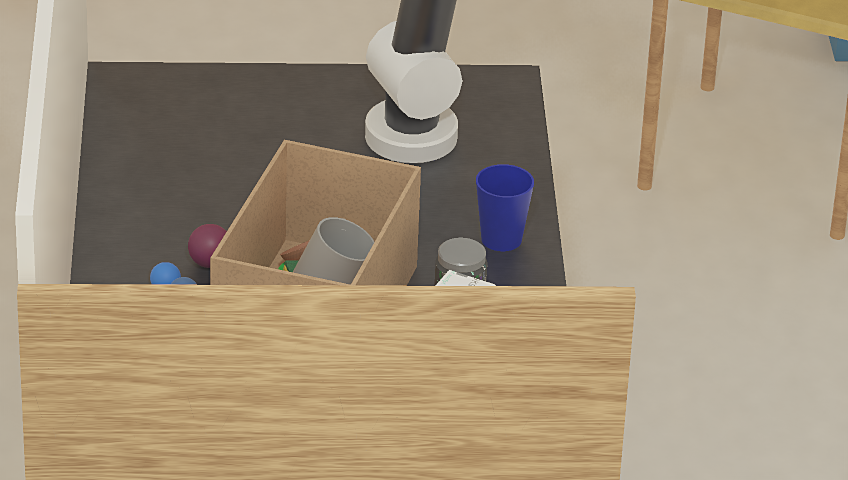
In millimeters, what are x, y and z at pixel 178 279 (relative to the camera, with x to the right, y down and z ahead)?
(-339, 54, 4617)

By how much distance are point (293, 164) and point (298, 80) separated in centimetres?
44.8

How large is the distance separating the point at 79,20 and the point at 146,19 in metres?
1.882

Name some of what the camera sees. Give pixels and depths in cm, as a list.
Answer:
- cup (503, 205): 470.9 cm

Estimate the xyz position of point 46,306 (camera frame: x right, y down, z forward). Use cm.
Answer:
(-44.2, 7.8, 391.8)

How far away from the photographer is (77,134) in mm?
4848

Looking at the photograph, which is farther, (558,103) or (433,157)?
(558,103)

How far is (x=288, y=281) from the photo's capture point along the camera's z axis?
442.4 centimetres

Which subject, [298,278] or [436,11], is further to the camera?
[436,11]

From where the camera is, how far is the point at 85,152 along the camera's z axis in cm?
493.6

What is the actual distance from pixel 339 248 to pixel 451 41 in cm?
221.5

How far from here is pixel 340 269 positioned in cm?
448.3

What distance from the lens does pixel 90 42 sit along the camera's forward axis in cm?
668.6

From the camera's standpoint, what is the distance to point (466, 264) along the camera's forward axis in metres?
4.545

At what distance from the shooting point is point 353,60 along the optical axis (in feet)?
21.865

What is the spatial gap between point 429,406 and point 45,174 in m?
0.554

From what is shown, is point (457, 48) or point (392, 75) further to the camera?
point (457, 48)

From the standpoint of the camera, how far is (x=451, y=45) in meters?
6.723
